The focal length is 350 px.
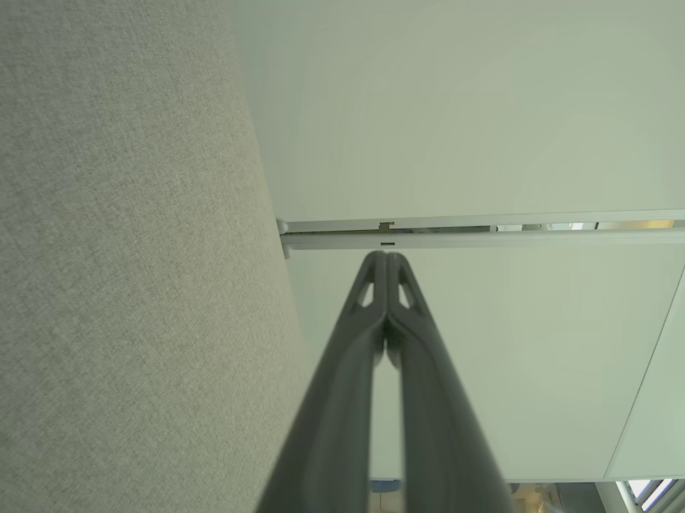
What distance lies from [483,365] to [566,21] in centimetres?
83.4

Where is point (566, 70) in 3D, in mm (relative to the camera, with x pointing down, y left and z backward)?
(-352, -422, -600)

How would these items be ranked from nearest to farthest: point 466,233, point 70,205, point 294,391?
point 70,205, point 294,391, point 466,233

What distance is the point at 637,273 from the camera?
752 millimetres

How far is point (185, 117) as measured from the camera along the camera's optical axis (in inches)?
10.23

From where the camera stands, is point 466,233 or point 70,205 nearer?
point 70,205

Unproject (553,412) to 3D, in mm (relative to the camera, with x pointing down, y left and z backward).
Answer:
(471, -634, -998)

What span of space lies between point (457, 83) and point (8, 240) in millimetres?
705

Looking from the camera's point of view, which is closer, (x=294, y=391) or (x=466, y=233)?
(x=294, y=391)

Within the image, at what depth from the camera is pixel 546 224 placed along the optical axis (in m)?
0.74

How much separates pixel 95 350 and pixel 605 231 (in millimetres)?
892

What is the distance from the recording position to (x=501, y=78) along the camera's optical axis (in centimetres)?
63.2

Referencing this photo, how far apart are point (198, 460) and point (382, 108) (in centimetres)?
65.4

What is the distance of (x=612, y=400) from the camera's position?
0.95 metres

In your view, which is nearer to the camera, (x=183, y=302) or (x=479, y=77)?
(x=183, y=302)

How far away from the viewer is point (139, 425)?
0.22m

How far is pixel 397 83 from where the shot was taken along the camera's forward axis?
26.35 inches

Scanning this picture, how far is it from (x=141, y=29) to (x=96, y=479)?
0.26 meters

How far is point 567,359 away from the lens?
899mm

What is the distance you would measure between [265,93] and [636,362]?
114.9 cm

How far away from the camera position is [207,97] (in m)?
0.29

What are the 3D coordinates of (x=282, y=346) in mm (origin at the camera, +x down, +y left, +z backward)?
(114, 75, -455)

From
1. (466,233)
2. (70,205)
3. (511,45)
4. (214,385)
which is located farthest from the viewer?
(466,233)
